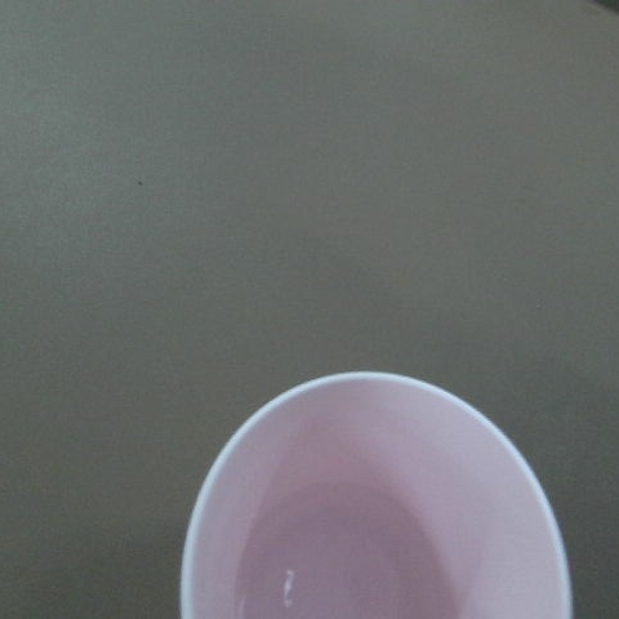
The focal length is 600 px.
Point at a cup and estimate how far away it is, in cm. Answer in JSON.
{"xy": [375, 516], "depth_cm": 18.2}
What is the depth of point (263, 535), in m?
0.181
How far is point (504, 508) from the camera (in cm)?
14.5
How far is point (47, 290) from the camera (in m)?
0.218
